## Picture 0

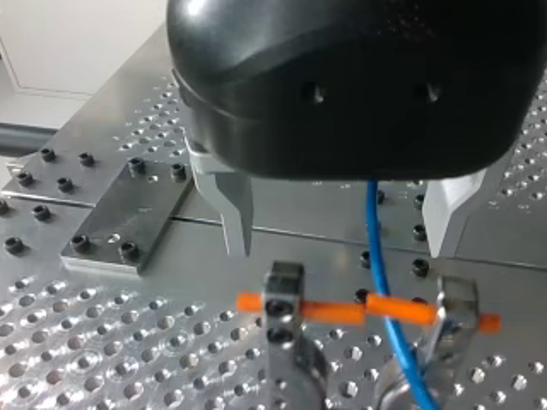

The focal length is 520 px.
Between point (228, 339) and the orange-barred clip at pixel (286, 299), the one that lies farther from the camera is point (228, 339).
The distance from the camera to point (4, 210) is 351 millimeters.
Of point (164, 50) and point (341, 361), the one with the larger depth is point (164, 50).
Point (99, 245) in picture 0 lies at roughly 318 millimeters from the camera.
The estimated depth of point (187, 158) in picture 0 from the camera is 394 millimeters.
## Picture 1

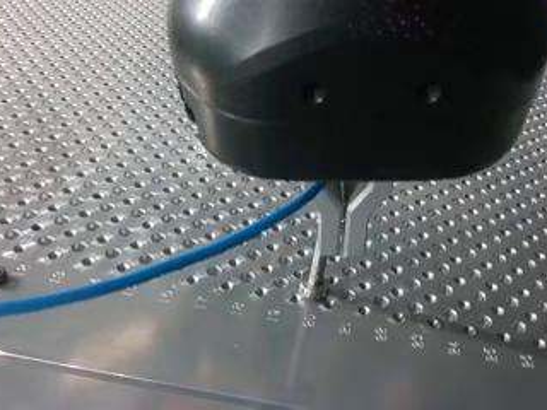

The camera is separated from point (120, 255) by 309 millimeters.
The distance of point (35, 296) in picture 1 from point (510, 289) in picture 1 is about 275 millimeters.
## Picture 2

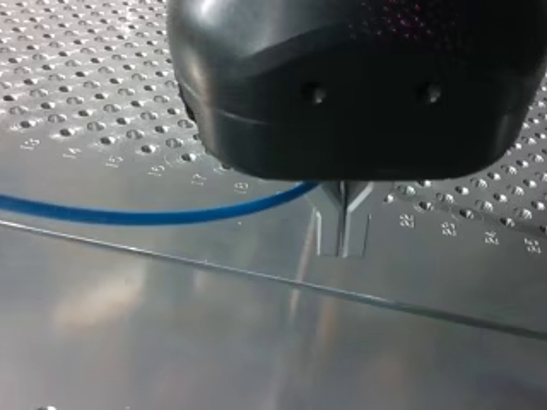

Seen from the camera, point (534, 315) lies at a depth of 203 millimeters.
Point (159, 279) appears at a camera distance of 194 millimeters.
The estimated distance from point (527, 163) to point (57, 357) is 263 millimeters.
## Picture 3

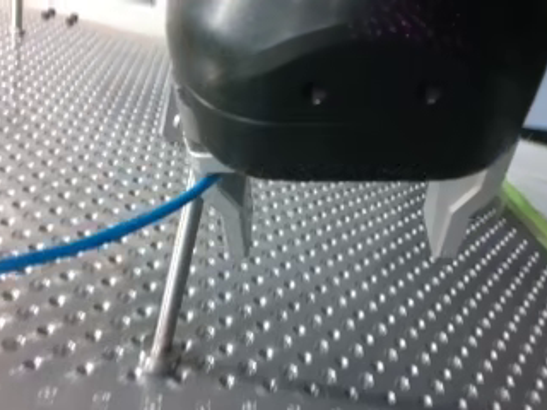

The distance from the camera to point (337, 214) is 414 millimeters.
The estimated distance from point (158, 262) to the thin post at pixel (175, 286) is 88 millimeters.
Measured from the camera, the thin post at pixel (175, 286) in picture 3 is 212 millimeters away.
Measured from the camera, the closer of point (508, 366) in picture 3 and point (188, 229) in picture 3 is point (188, 229) in picture 3.
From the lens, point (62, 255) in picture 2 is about 198 millimeters away.
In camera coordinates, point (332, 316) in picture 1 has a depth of 285 millimeters.
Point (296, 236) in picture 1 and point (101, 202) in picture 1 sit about 129 millimeters from each other.
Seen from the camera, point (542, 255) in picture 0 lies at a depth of 307 millimeters.
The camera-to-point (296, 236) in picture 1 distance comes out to 339 millimeters.
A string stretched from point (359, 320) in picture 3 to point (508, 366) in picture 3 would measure 91 millimeters.
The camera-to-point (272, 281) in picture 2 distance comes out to 201 millimeters.
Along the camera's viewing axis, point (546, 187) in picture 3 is 658 millimeters out.
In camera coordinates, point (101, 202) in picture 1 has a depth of 347 millimeters.
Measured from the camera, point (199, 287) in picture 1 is 294 millimeters away.
